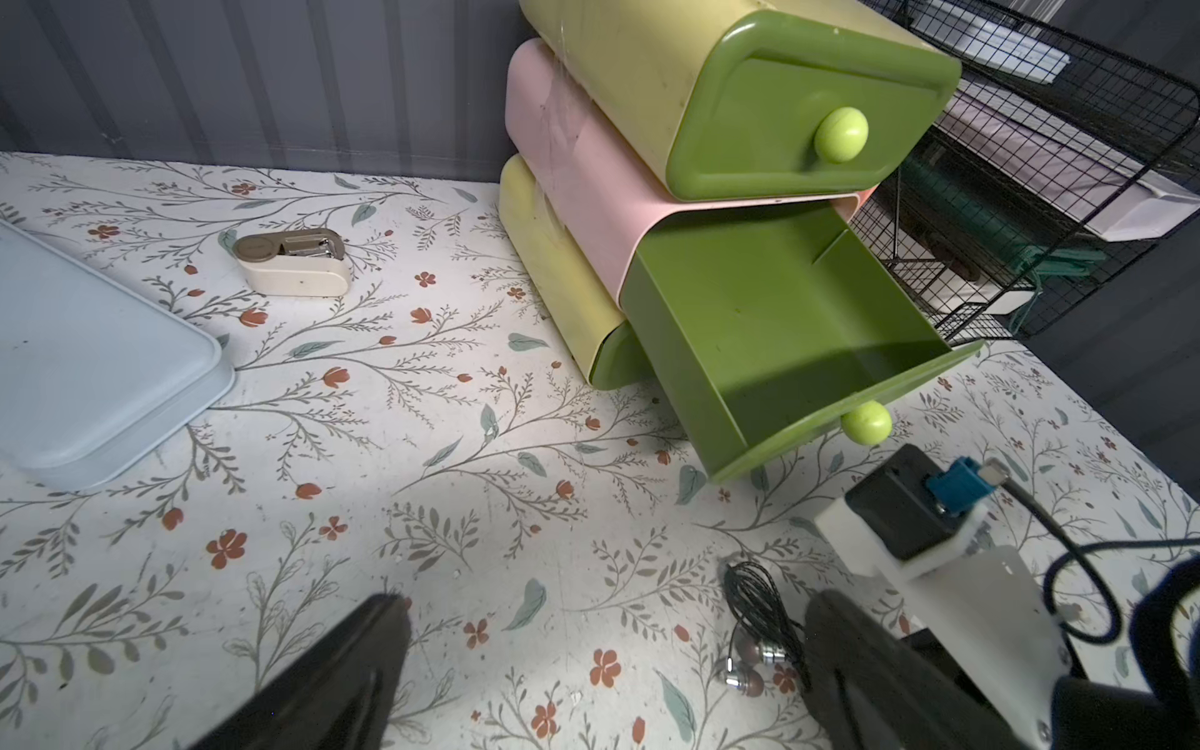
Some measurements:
Query: Suppose a camera move to centre the top drawer at (811, 104) is too large. Which side of centre will the top drawer at (811, 104) end up on, right or left?
Result: Left.
Query: In which direction, left or right, would the top drawer at (811, 104) travel across the frame if it were taken away from the middle?
Result: Right.
